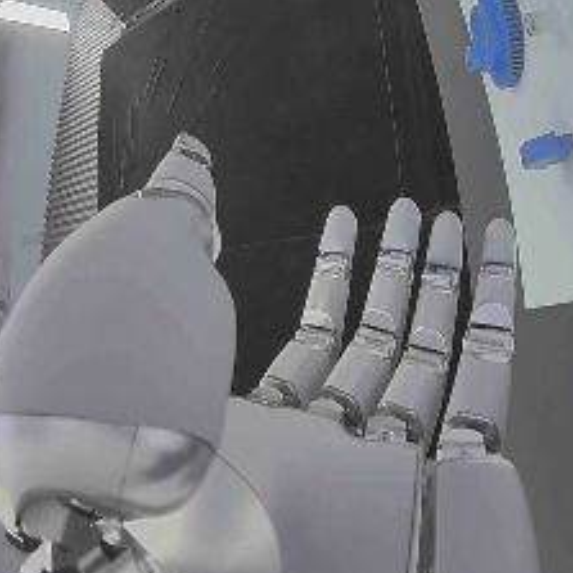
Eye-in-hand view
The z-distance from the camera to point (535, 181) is 18.6 cm.
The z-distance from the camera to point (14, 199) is 178.3 cm.
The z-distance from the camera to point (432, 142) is 75.1 cm.
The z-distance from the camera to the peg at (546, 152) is 13.2 cm.
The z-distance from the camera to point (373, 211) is 85.2 cm.
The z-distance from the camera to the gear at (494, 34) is 17.1 cm.
